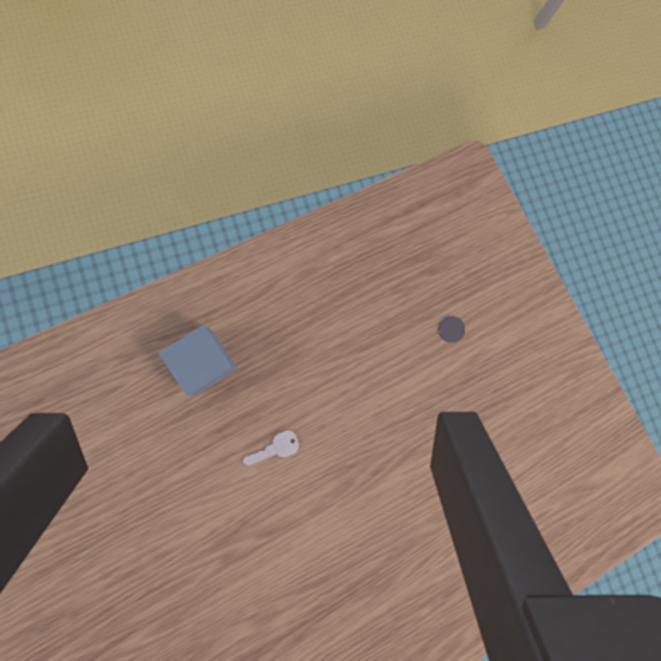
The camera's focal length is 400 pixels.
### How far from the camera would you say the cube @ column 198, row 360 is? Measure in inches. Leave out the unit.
11.5

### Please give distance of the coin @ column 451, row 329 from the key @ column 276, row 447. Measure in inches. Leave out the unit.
7.2

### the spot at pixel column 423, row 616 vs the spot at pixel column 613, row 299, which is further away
spot at pixel column 613, row 299

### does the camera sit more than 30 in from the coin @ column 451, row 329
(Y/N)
N

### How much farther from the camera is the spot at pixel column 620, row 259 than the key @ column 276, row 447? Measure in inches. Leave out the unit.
2.4

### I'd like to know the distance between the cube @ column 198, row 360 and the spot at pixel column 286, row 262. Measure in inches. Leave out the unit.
4.5

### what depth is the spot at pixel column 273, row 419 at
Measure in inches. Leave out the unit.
13.0

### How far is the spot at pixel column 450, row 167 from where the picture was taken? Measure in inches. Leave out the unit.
14.8

